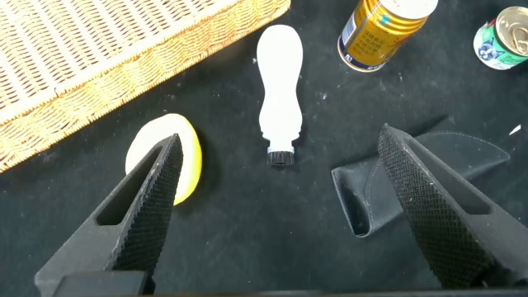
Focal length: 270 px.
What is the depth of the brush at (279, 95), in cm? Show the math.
Actual size: about 15.2 cm
Edge pixels: (279, 25), (279, 164)
Size in pixels = 164 - 25 = 139 px
Distance from the camera = focal length * actual size / size in pixels = 270 * 15.2 / 139 = 29.5 cm
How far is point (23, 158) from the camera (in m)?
0.264
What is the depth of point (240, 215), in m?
0.269
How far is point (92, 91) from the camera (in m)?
0.241
